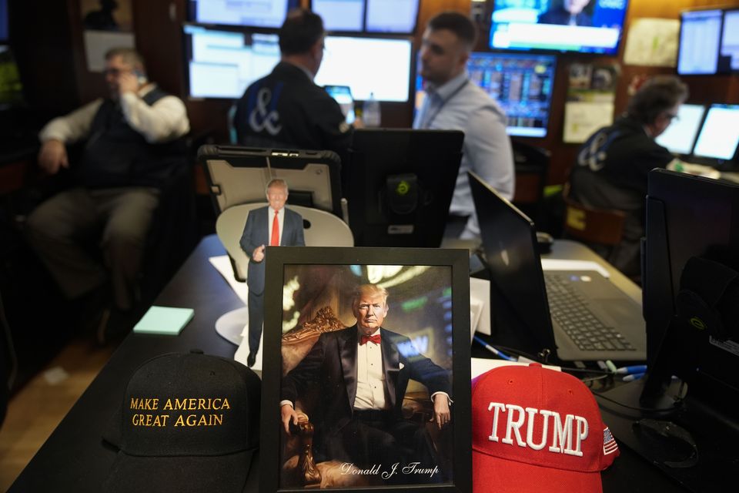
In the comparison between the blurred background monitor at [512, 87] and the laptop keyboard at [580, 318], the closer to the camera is the laptop keyboard.
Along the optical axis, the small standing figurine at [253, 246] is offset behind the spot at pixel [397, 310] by 14.7 cm.
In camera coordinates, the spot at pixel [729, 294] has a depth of 83.7 cm.
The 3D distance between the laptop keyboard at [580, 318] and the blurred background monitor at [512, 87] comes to 178.4 cm.
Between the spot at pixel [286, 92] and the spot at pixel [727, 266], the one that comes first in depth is the spot at pixel [727, 266].
